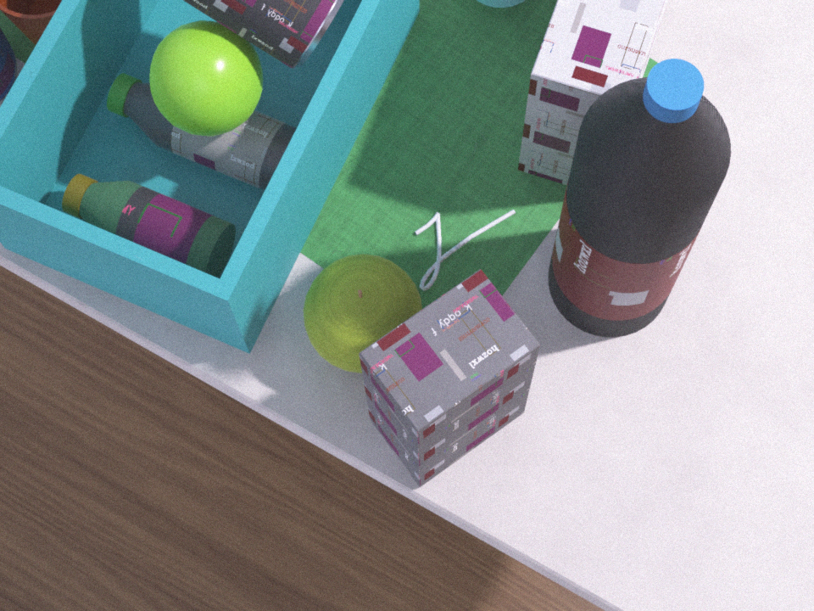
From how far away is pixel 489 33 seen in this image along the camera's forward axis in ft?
3.729

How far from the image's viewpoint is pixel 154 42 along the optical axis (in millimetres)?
1136

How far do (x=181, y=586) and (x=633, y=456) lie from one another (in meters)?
0.961

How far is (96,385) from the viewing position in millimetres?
1933

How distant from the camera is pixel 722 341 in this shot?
105.7cm

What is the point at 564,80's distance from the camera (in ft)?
3.119

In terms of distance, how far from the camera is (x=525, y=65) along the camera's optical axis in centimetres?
112.8

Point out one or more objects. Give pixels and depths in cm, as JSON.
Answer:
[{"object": "box", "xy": [449, 377], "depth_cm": 87.9}]

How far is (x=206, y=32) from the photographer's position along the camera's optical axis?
99.7 cm

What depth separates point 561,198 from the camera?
1.093 metres

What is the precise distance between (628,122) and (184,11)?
0.462 meters

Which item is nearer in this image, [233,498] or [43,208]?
[43,208]

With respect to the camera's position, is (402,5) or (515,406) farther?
(402,5)

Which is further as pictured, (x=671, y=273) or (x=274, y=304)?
(x=274, y=304)

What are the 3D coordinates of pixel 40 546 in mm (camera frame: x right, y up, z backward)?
(-462, -303, -1869)

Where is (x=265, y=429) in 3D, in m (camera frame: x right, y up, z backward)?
(-0.182, -0.160, -1.911)

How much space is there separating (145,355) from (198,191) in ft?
2.894

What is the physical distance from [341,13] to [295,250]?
20.2 centimetres
